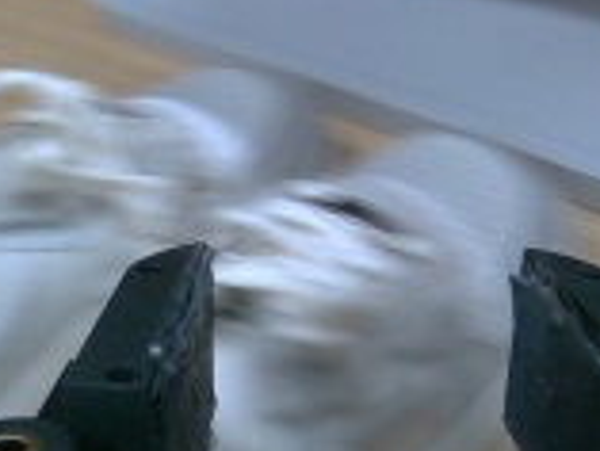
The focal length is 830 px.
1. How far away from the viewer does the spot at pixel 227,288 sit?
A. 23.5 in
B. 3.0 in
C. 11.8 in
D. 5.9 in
D
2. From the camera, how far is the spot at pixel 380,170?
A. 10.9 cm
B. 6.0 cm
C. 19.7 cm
C
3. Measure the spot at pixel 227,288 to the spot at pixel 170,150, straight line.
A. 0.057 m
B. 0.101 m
A
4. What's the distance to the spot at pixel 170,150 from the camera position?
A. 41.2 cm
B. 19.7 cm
B
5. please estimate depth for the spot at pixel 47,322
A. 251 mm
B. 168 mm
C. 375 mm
B
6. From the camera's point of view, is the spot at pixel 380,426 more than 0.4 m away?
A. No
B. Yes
A
